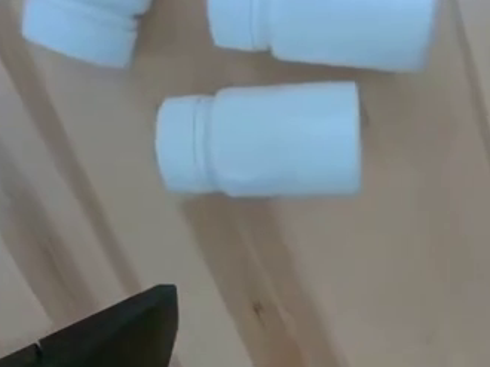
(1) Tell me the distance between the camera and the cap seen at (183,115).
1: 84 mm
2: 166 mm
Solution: 2
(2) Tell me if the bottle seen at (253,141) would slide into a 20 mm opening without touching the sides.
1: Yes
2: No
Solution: 2
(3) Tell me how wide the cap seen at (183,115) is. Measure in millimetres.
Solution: 18 mm.
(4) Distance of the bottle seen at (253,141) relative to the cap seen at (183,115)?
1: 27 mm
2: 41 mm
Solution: 1
